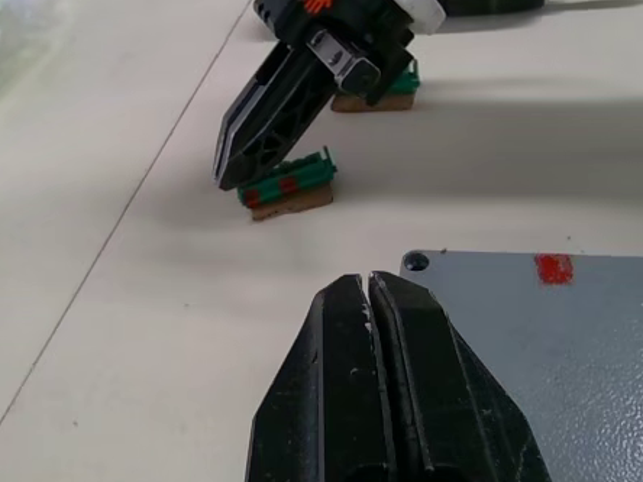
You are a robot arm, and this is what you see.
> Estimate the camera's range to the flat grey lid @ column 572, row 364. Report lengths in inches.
Roughly 5.6in.
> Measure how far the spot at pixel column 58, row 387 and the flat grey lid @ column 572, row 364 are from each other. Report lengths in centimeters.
Close to 21.1cm.
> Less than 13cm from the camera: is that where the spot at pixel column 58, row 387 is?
no
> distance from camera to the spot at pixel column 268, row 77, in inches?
Its depth is about 9.4in.
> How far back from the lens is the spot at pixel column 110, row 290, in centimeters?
Its depth is about 27.5cm.
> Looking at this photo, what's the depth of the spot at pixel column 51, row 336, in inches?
10.4in or so.
